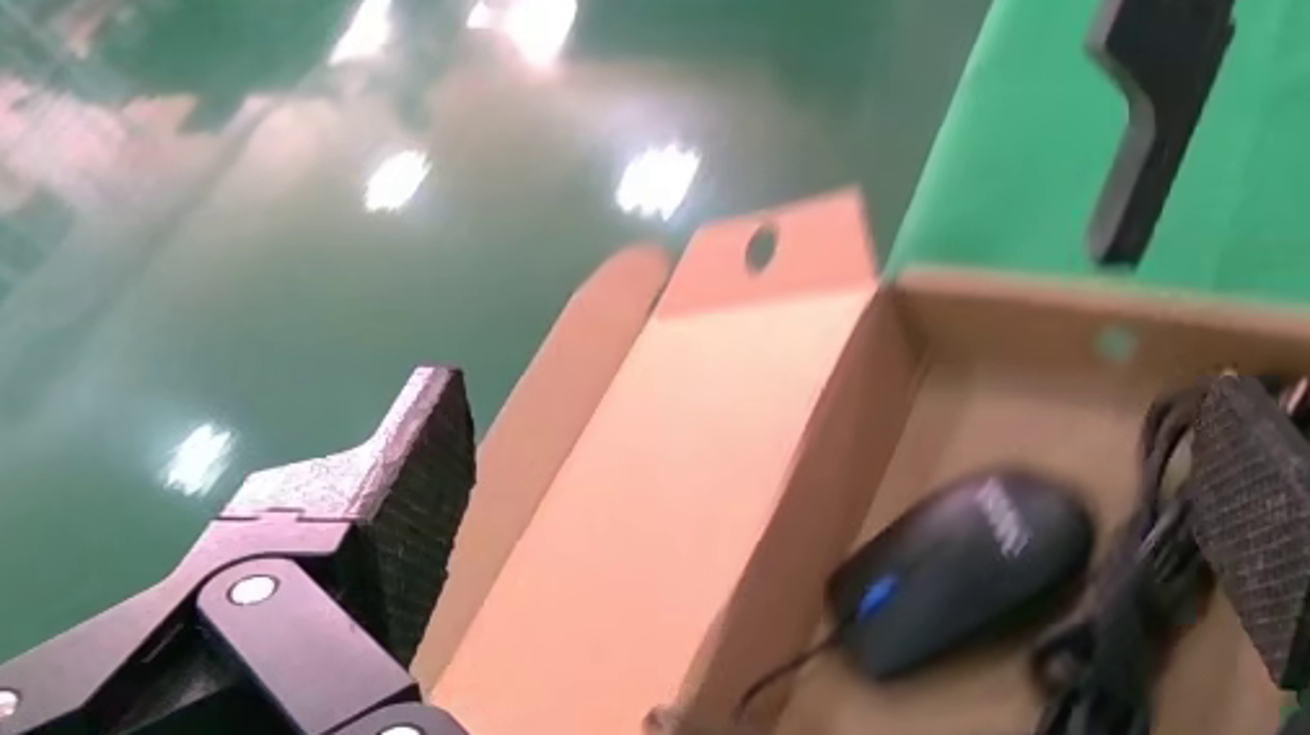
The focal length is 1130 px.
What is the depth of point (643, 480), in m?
0.517
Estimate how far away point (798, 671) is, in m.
0.444
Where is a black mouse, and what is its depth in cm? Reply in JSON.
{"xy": [959, 568], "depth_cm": 41.0}
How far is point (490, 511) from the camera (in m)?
0.553
